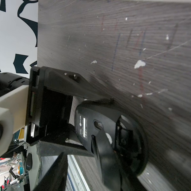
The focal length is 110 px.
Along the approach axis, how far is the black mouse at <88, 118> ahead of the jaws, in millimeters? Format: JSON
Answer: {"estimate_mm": 33}
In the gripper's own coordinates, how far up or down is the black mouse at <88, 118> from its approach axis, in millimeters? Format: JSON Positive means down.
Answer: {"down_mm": -14}
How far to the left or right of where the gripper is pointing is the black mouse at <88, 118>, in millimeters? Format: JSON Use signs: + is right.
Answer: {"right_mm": -5}
